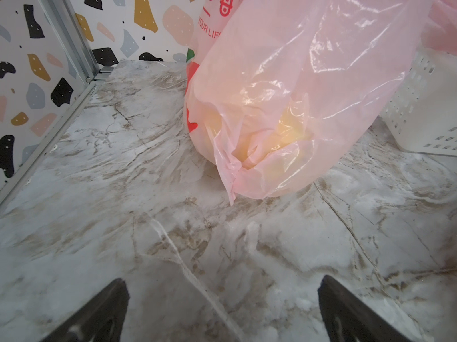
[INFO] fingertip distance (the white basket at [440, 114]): 10 inches
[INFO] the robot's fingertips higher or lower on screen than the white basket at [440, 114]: lower
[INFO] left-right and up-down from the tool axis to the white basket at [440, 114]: 8 inches to the right / 2 inches up
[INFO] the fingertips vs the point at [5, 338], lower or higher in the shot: higher
